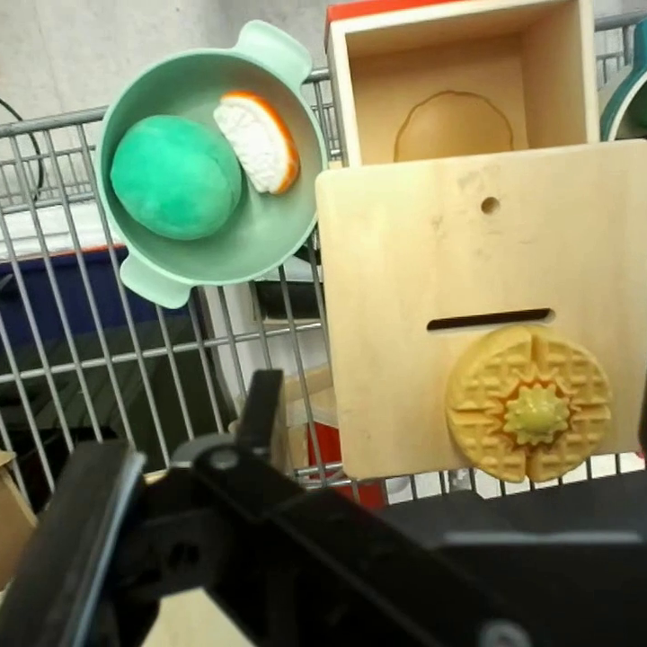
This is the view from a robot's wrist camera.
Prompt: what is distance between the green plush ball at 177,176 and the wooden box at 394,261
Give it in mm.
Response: Approximately 116 mm

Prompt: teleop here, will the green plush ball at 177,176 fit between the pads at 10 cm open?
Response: Yes

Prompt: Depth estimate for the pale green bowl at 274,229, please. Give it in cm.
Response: Approximately 37.0 cm

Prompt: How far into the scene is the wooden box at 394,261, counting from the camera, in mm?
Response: Approximately 293 mm

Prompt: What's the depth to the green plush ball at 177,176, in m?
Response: Approximately 0.321 m

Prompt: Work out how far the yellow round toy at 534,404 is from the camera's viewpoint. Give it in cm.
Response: Approximately 28.9 cm

